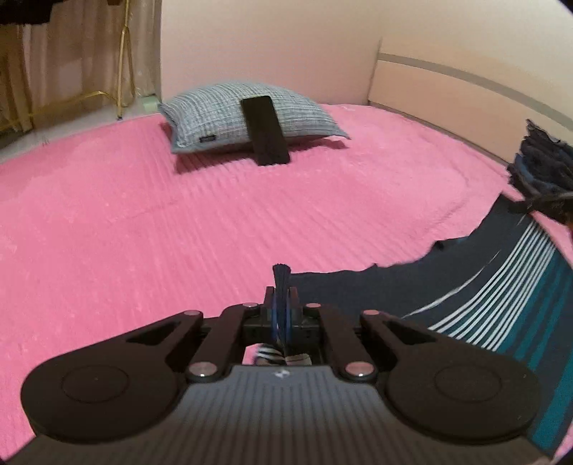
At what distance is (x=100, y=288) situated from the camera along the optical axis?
28.4cm

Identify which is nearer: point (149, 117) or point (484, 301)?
point (484, 301)

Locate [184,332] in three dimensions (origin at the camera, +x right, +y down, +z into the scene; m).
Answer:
(-0.034, 0.030, 0.079)

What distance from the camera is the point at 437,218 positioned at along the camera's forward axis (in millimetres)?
453

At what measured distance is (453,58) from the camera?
89.9 centimetres

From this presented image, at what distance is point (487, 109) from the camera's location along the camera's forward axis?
2.867 feet

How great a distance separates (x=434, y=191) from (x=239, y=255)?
462mm

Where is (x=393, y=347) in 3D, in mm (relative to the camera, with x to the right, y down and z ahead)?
(31, 32, 71)

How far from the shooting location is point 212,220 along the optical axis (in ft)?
1.305

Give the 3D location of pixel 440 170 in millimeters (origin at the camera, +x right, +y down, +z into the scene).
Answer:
(434, -194, 660)

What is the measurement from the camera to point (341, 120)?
0.944m

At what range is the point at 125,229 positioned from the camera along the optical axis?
1.242 ft

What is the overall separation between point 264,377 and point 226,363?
1.2 cm

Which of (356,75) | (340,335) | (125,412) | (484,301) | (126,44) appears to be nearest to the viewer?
(125,412)

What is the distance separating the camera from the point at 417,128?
1.044 m

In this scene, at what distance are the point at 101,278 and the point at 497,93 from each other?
1480mm

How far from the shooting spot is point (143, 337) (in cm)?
7.6

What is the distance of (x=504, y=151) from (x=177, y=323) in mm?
1364

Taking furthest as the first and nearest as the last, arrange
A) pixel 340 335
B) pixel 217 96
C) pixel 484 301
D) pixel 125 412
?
pixel 217 96 → pixel 484 301 → pixel 340 335 → pixel 125 412

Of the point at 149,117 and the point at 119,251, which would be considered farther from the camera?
the point at 149,117

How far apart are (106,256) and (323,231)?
1.068 feet

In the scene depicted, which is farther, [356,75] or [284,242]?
[356,75]

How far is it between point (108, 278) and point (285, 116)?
477 mm
